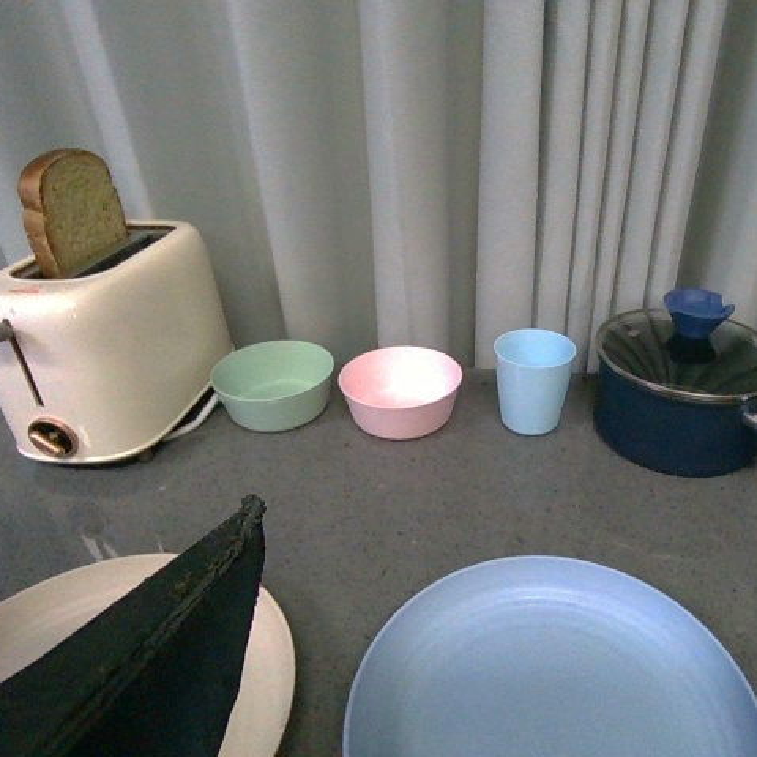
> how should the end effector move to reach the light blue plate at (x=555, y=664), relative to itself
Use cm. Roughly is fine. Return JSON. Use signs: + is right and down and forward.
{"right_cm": 4, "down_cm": 27, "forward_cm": 17}
